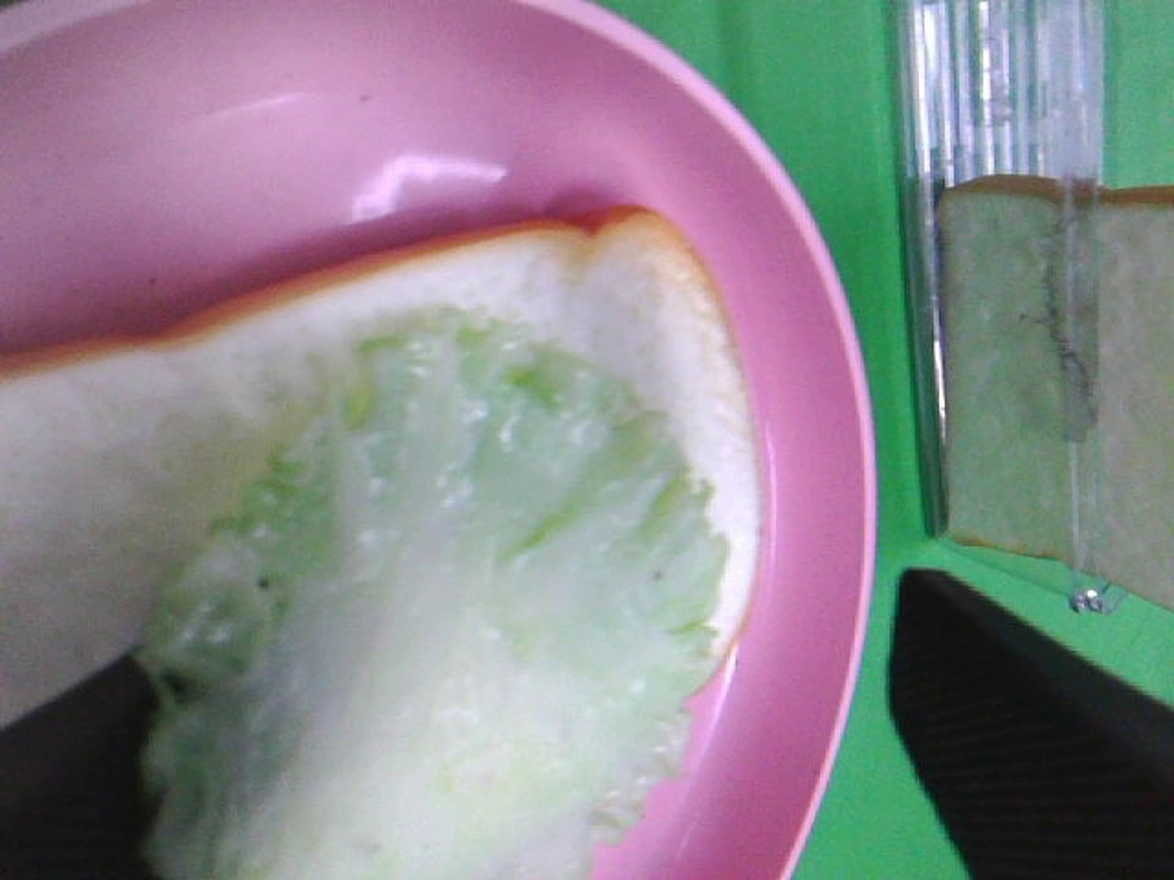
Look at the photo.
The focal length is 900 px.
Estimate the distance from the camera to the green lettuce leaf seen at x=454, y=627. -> About 5.6 inches.
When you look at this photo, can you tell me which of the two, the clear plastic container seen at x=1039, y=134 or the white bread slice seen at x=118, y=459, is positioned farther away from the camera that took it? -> The clear plastic container.
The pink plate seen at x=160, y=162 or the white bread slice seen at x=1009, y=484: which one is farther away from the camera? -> The white bread slice.
